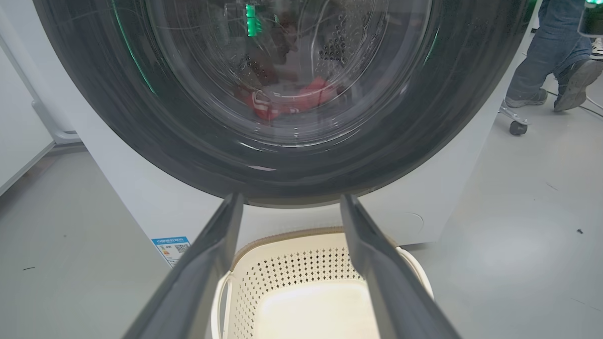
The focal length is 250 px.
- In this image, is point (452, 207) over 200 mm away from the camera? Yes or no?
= yes
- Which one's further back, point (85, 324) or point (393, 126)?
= point (85, 324)
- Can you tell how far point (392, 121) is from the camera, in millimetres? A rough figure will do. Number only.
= 315
